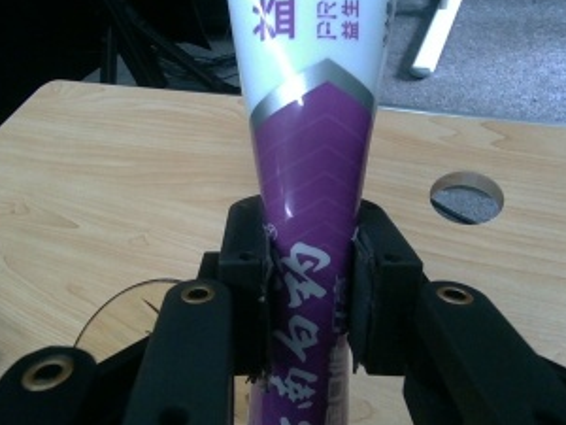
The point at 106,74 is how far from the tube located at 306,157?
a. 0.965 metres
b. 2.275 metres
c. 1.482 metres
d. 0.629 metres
c. 1.482 metres
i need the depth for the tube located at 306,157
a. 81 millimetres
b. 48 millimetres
a. 81 millimetres
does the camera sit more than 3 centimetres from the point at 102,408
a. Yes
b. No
a. Yes
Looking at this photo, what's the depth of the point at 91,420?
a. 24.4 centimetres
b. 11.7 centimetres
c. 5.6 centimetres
c. 5.6 centimetres
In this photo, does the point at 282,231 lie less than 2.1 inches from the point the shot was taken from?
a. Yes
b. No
b. No
